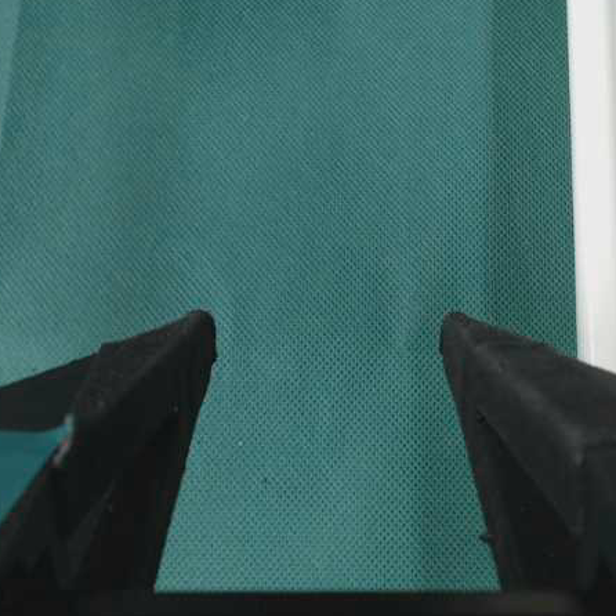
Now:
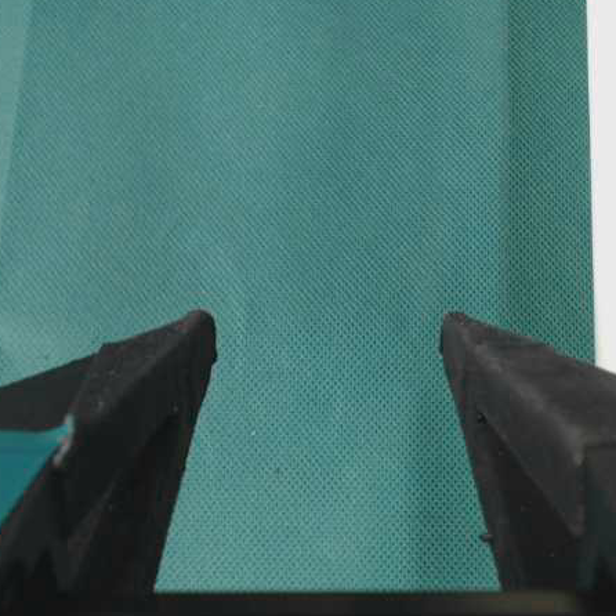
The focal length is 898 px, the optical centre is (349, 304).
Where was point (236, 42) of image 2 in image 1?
[222, 54]
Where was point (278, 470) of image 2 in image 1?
[266, 480]
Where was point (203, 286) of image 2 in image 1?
[190, 297]
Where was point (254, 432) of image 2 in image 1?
[242, 443]
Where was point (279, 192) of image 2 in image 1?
[266, 203]
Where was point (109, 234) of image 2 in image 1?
[96, 245]
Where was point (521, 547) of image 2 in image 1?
on the gripper
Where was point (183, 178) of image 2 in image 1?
[169, 190]
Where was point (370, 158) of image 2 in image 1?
[356, 168]
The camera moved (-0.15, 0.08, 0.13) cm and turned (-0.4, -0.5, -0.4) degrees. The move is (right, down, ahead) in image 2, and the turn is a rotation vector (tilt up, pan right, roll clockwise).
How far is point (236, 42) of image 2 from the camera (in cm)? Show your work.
Match in image 1: (222, 54)
Lens distortion: small
Corrected for the turn = (222, 54) rotated by (0.4, 0.5, 0.4) degrees = (232, 47)
Shift in y = 47 - 42 = 5 px, too small to triangulate
Depth by eye ≈ 25.4 cm
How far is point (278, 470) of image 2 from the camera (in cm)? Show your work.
Match in image 1: (266, 480)
Lens distortion: small
Corrected for the turn = (266, 480) rotated by (0.4, 0.5, 0.4) degrees = (273, 473)
Shift in x = 273 - 278 = -5 px, too small to triangulate
Depth by eye ≈ 22.7 cm
